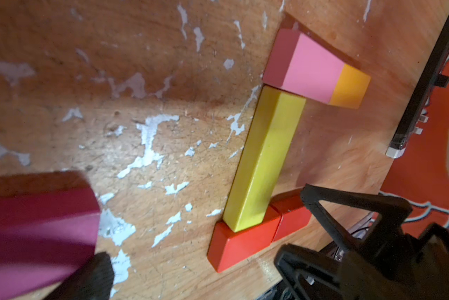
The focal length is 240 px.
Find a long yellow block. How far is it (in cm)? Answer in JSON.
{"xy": [278, 111], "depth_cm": 13.4}
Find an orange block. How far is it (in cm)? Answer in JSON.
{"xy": [234, 246], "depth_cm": 15.9}
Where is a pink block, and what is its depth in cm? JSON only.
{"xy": [304, 70], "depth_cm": 13.3}
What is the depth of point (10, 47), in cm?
6.5
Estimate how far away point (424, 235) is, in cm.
17.0
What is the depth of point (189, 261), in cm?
15.6
